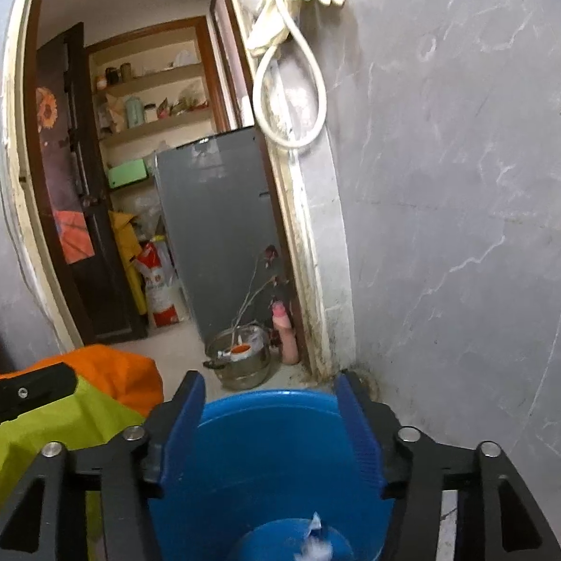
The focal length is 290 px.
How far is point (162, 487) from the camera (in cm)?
6.0
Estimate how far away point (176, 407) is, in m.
0.087
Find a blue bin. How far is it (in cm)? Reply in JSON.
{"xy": [270, 459], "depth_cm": 34.7}
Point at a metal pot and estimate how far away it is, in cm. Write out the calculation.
Position in the image: (244, 373)
Endpoints: (208, 360), (270, 355)
Apparent span = sqrt((270 - 208)^2 + (360 - 355)^2) = 62 px
Actual span: about 21.2 cm
Depth = focal length * actual span / apparent span = 290 * 21.2 / 62 = 99.2 cm
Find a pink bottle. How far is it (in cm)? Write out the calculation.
Position in the image: (289, 352)
Endpoints: (277, 301), (292, 365)
Apparent span = sqrt((292 - 277)^2 + (365 - 301)^2) = 66 px
Actual span: about 23.6 cm
Depth = focal length * actual span / apparent span = 290 * 23.6 / 66 = 103.7 cm
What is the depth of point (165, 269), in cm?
154.6
